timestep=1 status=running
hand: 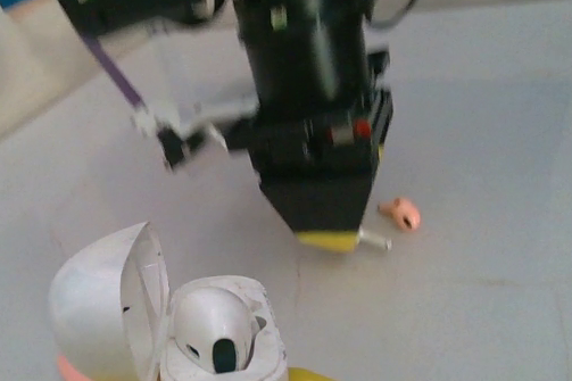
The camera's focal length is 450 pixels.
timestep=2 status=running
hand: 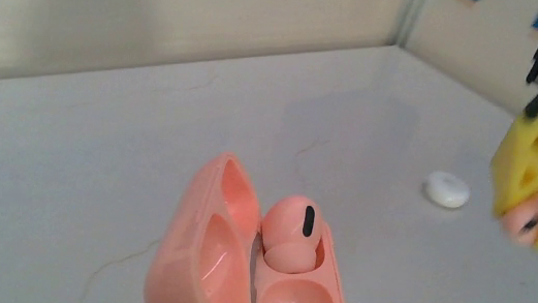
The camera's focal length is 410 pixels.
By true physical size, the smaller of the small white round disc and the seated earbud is the seated earbud.
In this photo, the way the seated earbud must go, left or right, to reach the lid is left.
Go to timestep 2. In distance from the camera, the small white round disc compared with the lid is farther.
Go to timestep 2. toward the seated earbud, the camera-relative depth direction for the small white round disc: closer
